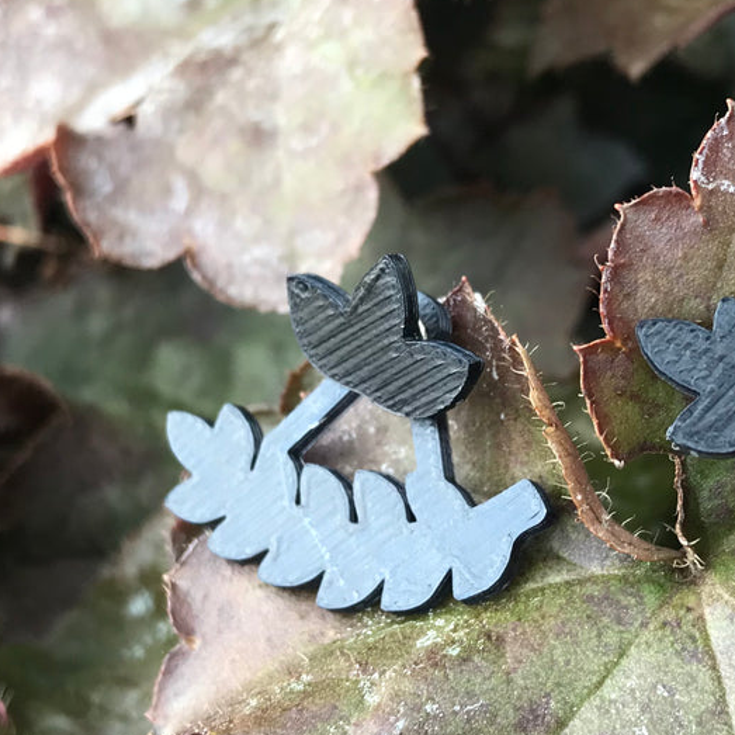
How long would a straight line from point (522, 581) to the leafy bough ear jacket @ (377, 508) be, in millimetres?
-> 9mm
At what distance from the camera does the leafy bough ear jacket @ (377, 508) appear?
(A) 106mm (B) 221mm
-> A
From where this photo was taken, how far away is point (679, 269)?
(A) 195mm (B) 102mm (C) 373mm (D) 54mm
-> B
